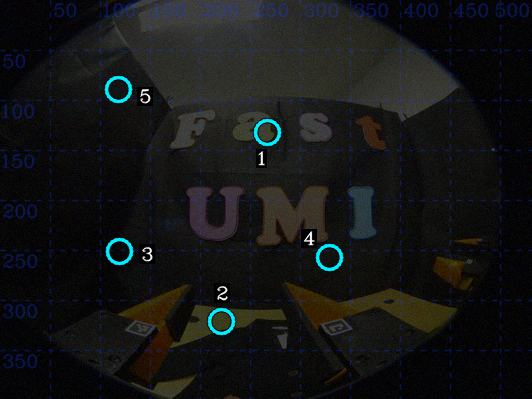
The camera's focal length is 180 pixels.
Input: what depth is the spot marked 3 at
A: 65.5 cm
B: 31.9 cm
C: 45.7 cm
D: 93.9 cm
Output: A
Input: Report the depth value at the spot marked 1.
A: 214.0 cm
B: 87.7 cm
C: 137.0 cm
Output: B
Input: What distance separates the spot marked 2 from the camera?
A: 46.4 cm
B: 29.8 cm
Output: A
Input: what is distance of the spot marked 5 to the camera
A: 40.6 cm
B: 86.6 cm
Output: A
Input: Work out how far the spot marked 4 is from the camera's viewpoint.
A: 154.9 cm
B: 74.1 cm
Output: B
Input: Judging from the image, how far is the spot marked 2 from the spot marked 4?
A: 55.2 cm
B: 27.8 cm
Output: A
